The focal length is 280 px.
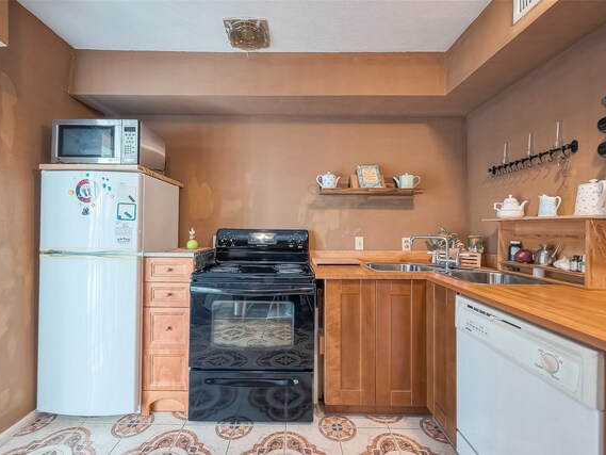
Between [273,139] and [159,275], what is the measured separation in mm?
1419

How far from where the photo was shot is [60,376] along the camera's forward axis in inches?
64.0

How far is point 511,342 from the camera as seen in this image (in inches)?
42.0

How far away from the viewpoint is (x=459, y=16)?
1677mm

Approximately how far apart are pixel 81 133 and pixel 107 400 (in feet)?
5.34

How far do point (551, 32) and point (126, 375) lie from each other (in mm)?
2905

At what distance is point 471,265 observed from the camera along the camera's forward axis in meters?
2.12

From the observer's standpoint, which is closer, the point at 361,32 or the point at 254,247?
the point at 361,32

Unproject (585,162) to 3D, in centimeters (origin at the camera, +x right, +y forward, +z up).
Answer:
(142, 150, 33)

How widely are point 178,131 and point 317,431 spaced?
2.44 m

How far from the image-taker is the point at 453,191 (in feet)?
8.21

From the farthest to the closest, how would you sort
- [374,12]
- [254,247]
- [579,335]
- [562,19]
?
1. [254,247]
2. [374,12]
3. [562,19]
4. [579,335]

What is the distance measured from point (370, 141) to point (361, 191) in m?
0.50

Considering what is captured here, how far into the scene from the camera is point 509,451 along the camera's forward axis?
1083 millimetres

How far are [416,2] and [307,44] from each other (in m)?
0.67

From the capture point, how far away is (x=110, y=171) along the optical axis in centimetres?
166

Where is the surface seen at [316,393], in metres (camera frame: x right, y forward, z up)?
(0.08, 1.84, -1.07)

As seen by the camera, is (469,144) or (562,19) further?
(469,144)

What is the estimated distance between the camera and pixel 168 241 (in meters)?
2.14

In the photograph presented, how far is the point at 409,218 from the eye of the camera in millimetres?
2486

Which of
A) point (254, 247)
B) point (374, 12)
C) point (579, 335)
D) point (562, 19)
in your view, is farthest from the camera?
point (254, 247)

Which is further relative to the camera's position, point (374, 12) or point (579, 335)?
point (374, 12)

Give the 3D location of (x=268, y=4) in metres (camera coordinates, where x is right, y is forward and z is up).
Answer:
(-0.19, 1.55, 1.22)
